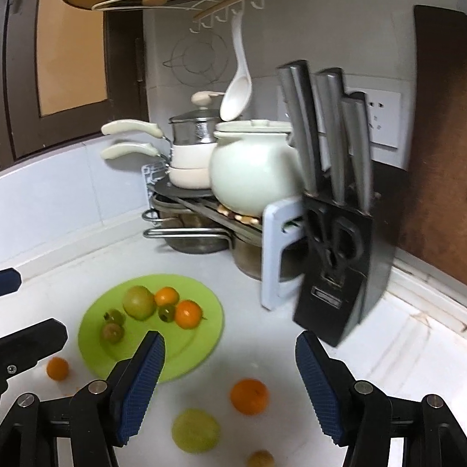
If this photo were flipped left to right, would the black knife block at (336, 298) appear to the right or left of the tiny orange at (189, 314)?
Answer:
left
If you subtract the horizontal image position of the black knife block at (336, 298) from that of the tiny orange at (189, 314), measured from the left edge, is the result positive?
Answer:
no
